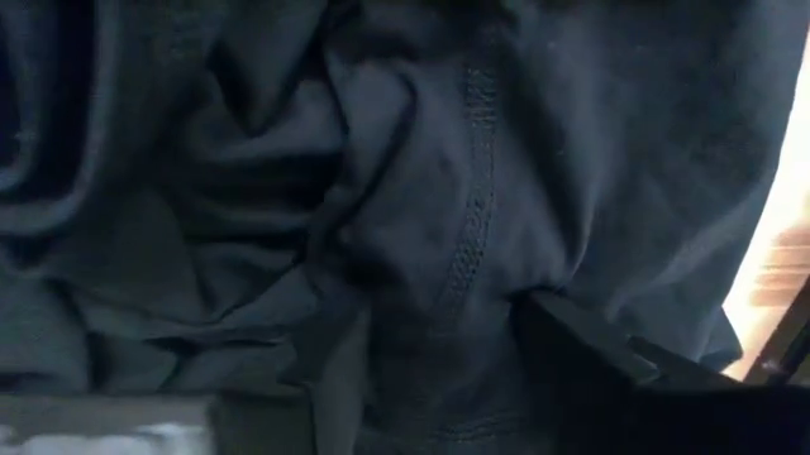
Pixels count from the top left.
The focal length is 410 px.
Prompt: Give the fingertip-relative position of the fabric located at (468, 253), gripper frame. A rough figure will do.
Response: Right 0 centimetres, up 2 centimetres, back 2 centimetres

